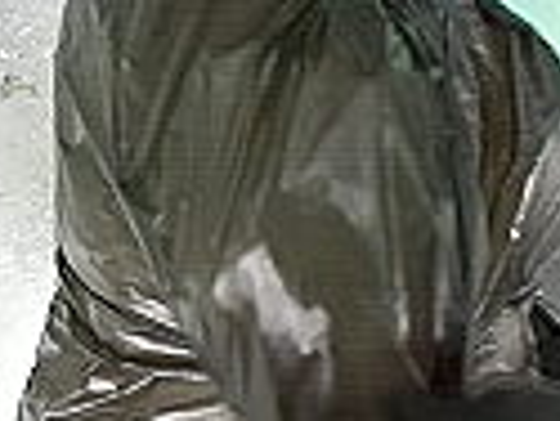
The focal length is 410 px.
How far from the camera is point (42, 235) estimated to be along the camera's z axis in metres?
0.62

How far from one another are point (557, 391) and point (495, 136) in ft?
0.24

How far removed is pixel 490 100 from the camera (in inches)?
5.31

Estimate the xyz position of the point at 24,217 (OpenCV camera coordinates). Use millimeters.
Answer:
(-398, 10, 617)

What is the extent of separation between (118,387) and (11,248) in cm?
58.7

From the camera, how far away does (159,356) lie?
13.7 centimetres

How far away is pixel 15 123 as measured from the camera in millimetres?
626

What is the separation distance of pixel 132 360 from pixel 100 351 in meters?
0.01

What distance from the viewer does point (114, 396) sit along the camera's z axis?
14.3 cm

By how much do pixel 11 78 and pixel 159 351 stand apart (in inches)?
26.91

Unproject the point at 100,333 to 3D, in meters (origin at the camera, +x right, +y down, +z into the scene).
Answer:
(-0.065, 0.045, 0.146)

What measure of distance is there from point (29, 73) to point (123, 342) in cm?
67.0

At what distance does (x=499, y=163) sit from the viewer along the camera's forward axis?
13.1cm

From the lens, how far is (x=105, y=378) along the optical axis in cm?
14.5

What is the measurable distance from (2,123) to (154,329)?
648mm

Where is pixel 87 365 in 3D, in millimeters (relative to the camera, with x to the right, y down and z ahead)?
(-71, 57, 147)

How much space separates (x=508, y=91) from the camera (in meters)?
0.14

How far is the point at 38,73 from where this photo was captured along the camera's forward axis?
648 millimetres
